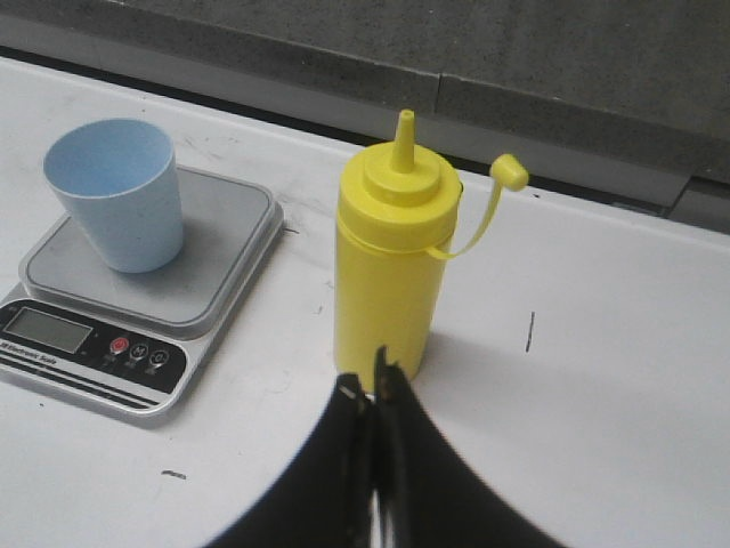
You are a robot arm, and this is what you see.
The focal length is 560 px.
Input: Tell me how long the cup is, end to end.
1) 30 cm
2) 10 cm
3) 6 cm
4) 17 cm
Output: 2
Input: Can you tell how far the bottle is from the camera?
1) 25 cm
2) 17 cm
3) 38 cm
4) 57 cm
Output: 1
